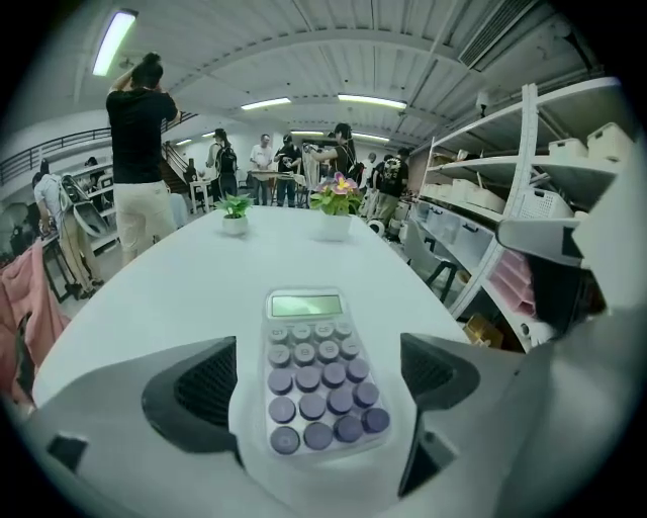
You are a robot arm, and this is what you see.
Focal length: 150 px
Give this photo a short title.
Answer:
Robot gripper at a white table
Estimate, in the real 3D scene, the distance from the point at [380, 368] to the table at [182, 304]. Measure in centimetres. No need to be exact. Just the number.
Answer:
25
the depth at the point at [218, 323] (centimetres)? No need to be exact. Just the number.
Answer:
15
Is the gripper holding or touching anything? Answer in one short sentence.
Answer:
The gripper doesn't appear to be holding anything; its jaws are open on either side of a calculator.
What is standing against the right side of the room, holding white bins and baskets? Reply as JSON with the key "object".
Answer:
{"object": "shelving unit"}
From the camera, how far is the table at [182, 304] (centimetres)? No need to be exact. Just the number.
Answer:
16
